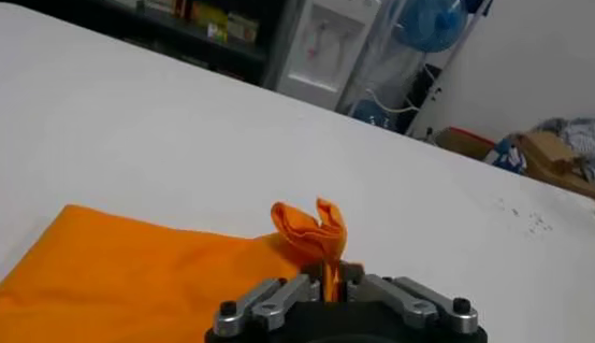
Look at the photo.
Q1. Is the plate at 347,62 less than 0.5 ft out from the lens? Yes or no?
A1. Not found

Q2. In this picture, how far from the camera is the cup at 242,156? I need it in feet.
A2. Not found

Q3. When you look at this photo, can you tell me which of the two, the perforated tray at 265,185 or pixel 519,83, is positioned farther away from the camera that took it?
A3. Can't see any perforated tray

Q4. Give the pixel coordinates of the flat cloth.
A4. 110,280

